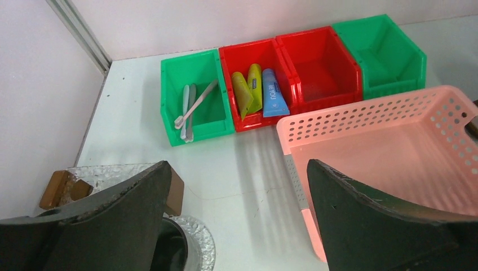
> Suppose you drive the end effector forward by 8 cm. Would you still come up short of the pink basket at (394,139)?
Yes.
> Along the approach vector, what's the offset from the TCP to the slim white plastic toothbrush at (180,121) (centimetres)? Just the number.
21.5
> The pink basket right of the gripper?
Yes.
> To center the gripper on the slim white plastic toothbrush at (180,121), go left or right?
left
